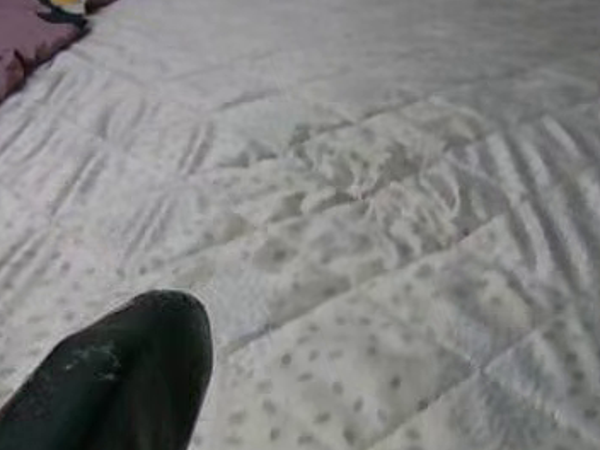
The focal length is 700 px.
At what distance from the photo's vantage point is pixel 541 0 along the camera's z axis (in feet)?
3.485

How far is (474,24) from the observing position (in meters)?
0.935

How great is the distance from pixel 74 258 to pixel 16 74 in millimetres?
325

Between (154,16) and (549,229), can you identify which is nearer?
(549,229)

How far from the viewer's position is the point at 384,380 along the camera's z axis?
363 millimetres

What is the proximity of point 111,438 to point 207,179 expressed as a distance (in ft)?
1.618

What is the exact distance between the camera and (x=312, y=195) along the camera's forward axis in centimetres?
53.7

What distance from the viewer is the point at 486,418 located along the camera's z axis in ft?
1.108

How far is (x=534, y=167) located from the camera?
22.86 inches

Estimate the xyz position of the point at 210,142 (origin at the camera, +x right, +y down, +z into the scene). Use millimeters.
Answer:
(-75, -69, 612)

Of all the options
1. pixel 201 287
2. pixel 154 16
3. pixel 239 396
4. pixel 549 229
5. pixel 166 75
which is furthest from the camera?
pixel 154 16

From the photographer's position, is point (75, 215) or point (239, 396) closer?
point (239, 396)

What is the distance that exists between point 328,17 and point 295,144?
375 mm

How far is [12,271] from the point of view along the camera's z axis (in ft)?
1.487

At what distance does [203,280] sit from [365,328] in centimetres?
11.0

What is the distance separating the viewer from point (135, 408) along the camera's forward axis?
0.075 meters

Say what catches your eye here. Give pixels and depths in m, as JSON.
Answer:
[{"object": "dotted mattress", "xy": [483, 249], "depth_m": 0.473}]

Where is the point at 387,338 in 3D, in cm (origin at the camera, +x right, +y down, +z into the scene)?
(5.1, 6.6, 39.2)
